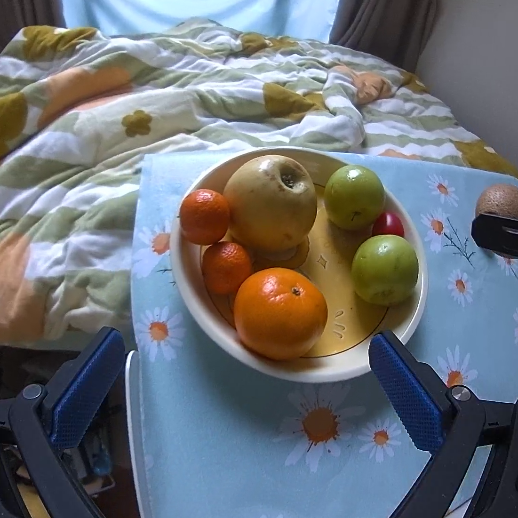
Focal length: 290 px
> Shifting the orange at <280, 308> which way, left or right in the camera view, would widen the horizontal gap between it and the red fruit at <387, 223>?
Left.
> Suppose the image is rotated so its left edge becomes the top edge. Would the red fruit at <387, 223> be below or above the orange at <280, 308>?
Below.
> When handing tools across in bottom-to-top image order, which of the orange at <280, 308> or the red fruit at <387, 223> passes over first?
The orange.
